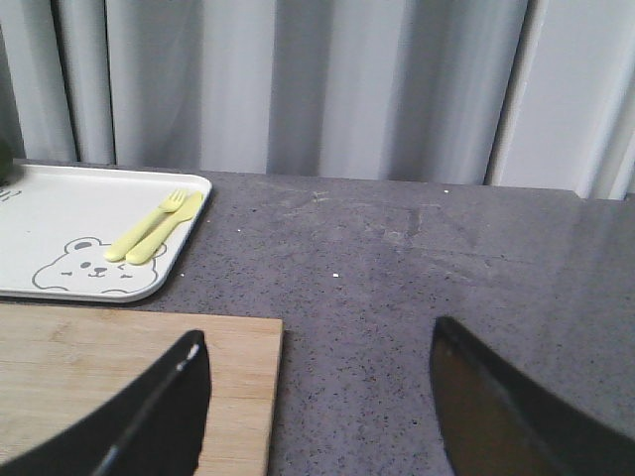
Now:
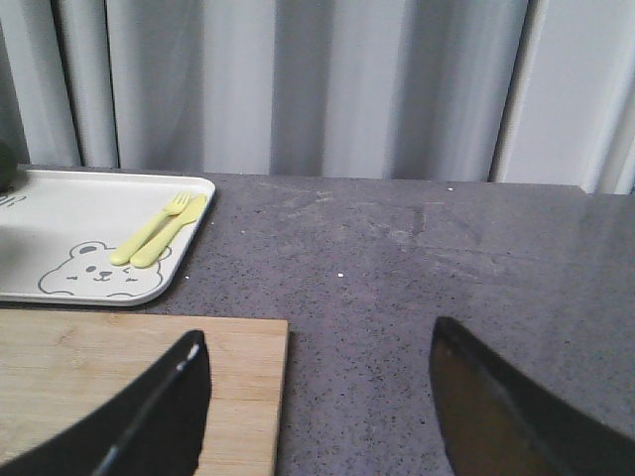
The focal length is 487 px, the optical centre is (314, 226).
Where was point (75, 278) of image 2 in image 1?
[70, 273]
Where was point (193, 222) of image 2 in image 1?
[189, 220]
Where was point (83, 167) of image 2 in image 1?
[79, 162]
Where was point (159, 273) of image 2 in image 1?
[154, 270]
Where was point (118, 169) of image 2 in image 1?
[114, 165]
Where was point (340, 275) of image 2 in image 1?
[335, 275]
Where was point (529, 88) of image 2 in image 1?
[526, 93]
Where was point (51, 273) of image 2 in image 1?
[45, 268]
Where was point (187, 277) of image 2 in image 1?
[182, 274]
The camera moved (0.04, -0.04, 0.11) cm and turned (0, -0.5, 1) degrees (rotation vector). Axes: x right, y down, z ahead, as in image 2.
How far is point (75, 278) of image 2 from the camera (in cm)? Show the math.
In image 1: (70, 273)
Lens distortion: small
Without the rotation = (70, 273) rotated by (0, 0.5, -1) degrees = (76, 277)
Shift in x = 76 - 75 = 1 px, too small to triangulate
Estimated depth: about 47.5 cm
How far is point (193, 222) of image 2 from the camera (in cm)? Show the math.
In image 1: (189, 220)
Lens distortion: small
Without the rotation = (189, 220) rotated by (0, 0.5, -1) degrees = (193, 222)
Shift in x = 193 - 193 = 0 px, too small to triangulate
Estimated depth: about 57.2 cm
